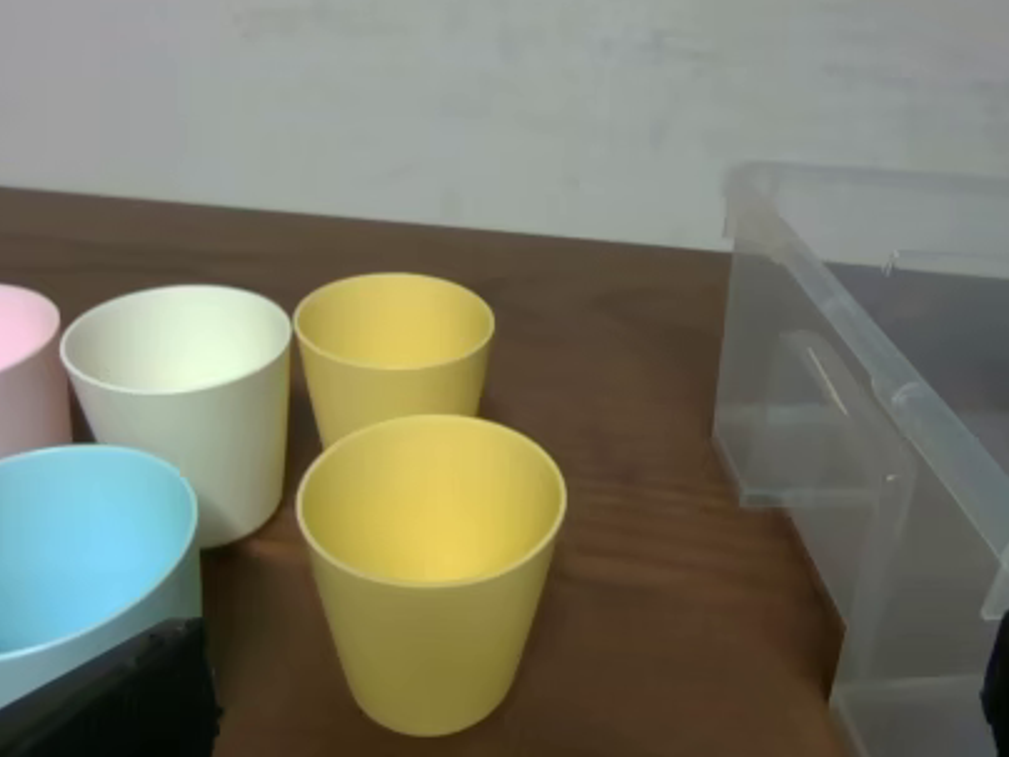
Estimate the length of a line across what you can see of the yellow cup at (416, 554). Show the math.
Real size ≈ 10.0 cm
Endpoints: (368, 716), (459, 415)
Size in pixels = √((459 − 368)² + (716 − 415)²) = 314 px
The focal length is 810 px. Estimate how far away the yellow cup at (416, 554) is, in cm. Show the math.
Distance = focal length × real size / size in pixels = 810 × 10.0 / 314 = 25.8 cm
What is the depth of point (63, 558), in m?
0.242
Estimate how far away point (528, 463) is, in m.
0.255
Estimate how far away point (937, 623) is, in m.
0.225
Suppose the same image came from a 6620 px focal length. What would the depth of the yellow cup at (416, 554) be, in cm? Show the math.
Distance = focal length × real size / size in pixels = 6620 × 10.0 / 314 = 210.8 cm
